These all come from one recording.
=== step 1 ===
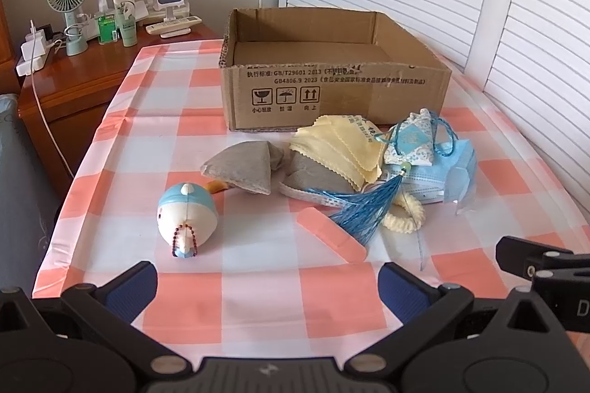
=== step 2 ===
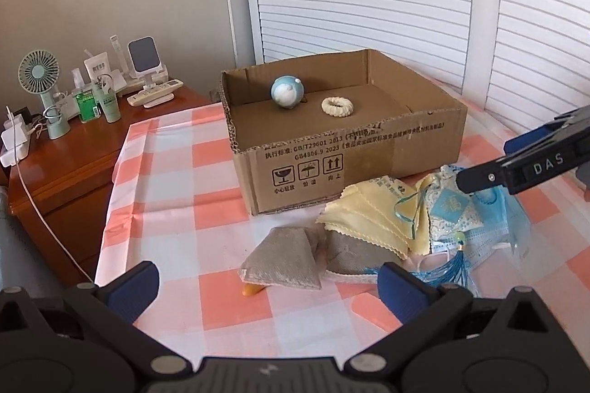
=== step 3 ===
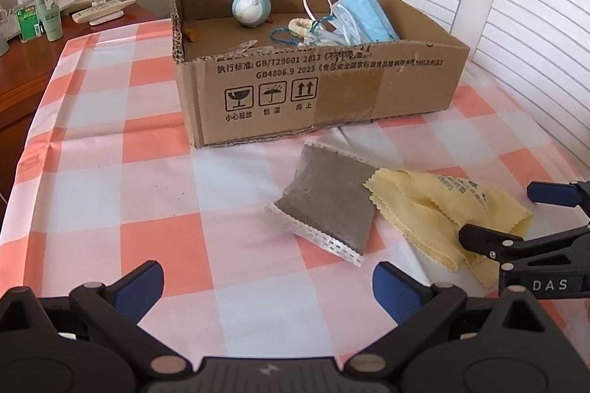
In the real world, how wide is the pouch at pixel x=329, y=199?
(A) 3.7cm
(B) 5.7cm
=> B
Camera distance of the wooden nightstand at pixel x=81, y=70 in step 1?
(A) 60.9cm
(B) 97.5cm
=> A
